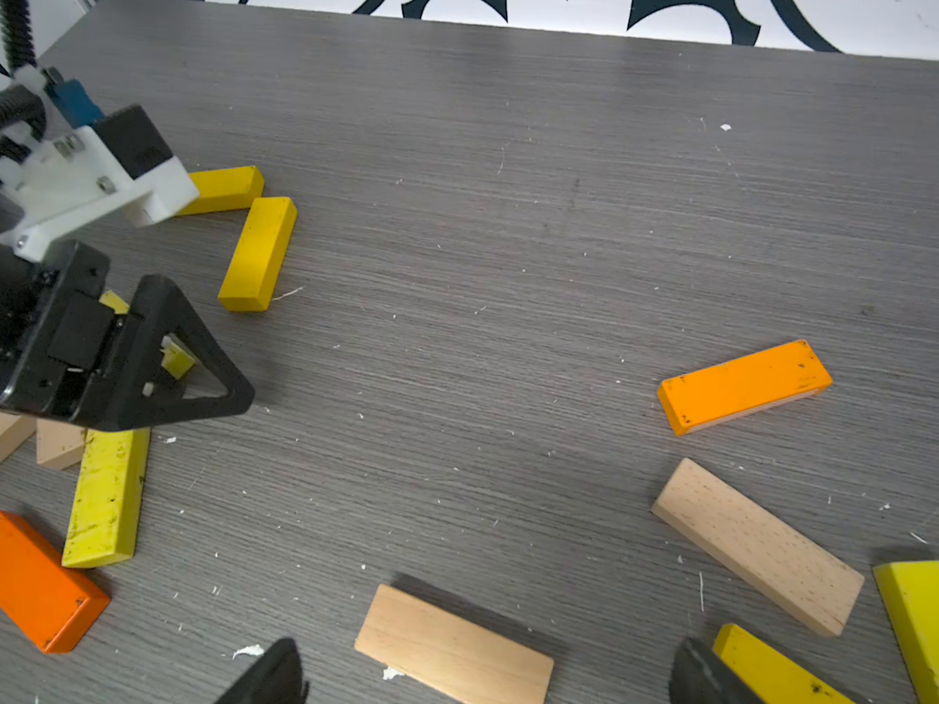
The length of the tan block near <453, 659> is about 8.9 centimeters.
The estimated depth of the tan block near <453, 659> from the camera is 20.8 centimeters.
